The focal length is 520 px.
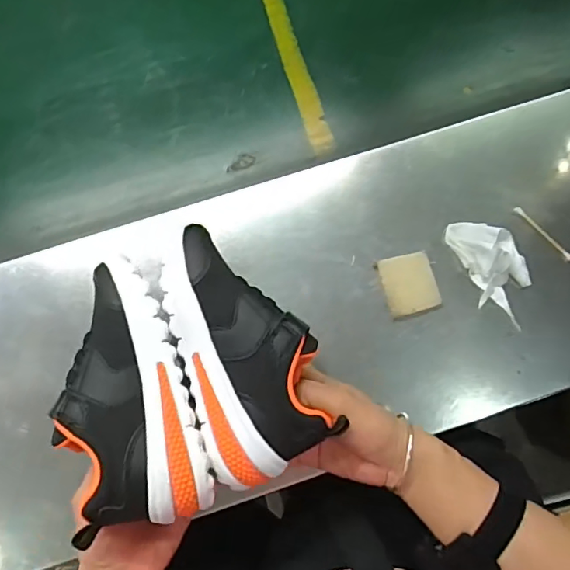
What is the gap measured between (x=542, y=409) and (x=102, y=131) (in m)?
1.11

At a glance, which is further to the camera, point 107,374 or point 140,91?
point 140,91

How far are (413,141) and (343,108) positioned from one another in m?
0.09

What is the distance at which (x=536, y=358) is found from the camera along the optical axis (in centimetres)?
47.5

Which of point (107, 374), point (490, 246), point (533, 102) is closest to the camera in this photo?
point (107, 374)

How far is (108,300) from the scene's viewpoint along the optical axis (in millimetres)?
397

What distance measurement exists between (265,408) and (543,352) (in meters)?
0.27

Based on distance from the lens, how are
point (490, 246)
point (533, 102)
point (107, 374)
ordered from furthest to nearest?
point (533, 102) → point (490, 246) → point (107, 374)

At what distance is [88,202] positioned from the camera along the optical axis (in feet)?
1.73

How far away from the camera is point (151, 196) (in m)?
0.52

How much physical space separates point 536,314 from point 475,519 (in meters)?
0.19

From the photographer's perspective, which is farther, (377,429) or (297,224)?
(297,224)

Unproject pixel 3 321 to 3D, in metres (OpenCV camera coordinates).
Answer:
(-0.262, 0.034, 0.486)

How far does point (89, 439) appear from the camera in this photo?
14.00 inches

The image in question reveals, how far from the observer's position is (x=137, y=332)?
0.39 m

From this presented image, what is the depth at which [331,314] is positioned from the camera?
0.47 meters

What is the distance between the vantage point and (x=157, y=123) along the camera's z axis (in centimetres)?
53.8

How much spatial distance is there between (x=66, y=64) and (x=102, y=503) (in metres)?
0.44

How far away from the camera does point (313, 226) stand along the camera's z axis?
1.617 feet

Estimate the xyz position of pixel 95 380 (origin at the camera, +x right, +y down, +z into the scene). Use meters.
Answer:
(-0.136, 0.069, 0.375)

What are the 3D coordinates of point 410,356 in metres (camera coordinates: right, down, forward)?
(0.114, 0.065, 0.476)

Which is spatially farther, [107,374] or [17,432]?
[17,432]

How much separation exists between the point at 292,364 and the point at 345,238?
16.0 centimetres
